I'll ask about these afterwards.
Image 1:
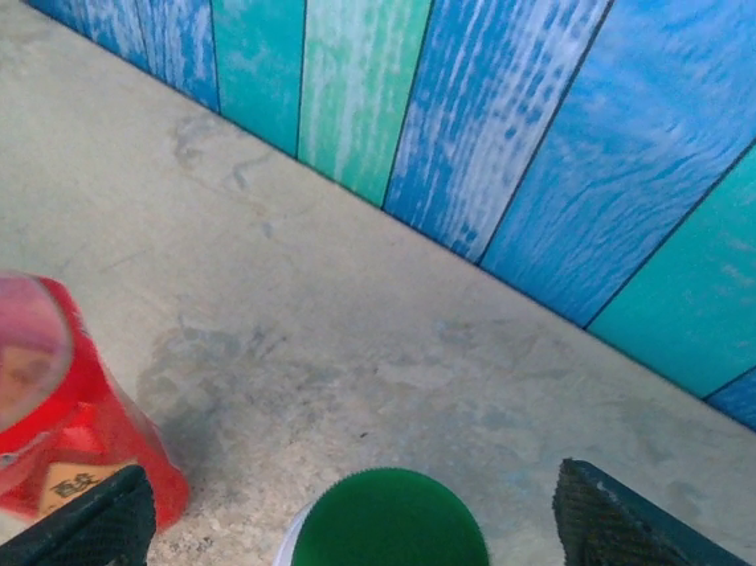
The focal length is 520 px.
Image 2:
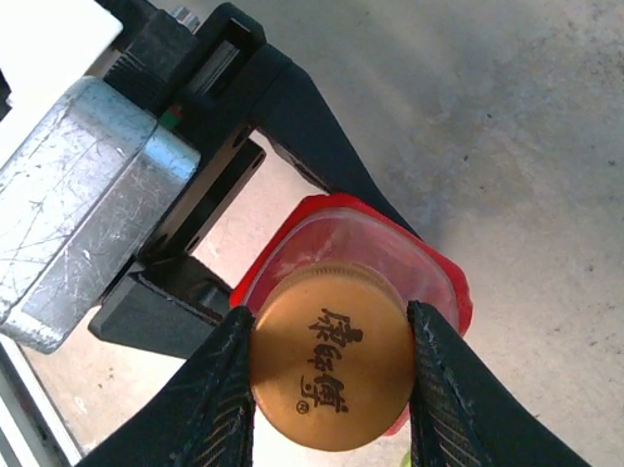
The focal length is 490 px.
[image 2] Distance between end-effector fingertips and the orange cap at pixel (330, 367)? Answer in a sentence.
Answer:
The orange cap at pixel (330, 367) is 12 mm away.
